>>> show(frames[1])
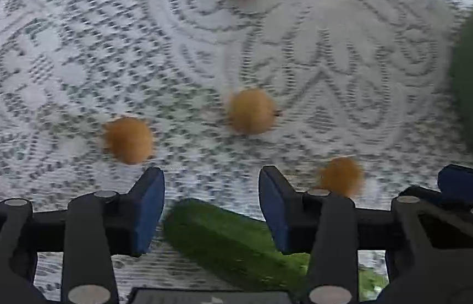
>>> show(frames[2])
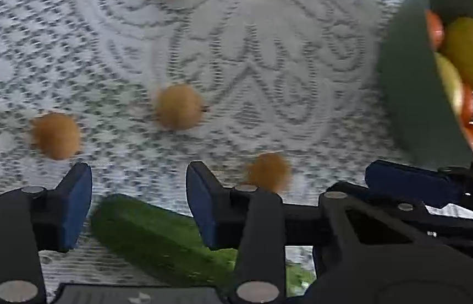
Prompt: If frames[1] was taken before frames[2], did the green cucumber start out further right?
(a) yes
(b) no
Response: a

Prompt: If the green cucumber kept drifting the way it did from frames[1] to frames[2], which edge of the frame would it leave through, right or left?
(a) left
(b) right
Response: a

